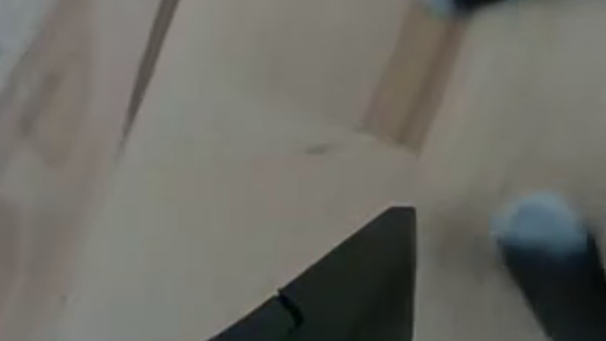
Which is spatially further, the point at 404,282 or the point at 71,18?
the point at 71,18

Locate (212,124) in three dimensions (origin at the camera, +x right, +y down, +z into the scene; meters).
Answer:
(-0.013, -0.007, 0.114)

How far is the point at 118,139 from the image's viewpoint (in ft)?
0.382

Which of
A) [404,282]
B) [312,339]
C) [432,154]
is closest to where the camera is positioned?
[312,339]

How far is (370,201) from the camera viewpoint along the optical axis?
0.114 metres

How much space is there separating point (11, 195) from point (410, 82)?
2.54 inches

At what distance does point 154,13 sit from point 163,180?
0.026 meters

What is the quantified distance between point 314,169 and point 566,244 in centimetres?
4.2

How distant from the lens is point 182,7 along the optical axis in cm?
11.1

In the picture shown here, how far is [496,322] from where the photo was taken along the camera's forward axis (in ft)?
0.377

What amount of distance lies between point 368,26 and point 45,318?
0.069m

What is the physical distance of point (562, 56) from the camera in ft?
0.345

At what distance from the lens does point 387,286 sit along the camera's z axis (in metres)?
0.080

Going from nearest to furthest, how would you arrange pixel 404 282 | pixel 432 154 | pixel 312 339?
1. pixel 312 339
2. pixel 404 282
3. pixel 432 154

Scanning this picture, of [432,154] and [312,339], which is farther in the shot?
[432,154]

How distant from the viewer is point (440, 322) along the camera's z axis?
0.381 feet

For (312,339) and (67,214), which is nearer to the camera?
(312,339)

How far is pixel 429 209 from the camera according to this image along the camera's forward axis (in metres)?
0.113

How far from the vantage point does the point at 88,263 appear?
0.121 m

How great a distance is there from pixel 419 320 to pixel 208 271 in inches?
1.39

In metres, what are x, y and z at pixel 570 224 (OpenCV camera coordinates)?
(0.043, 0.009, 0.107)

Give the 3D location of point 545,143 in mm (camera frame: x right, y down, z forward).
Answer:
(39, -4, 108)
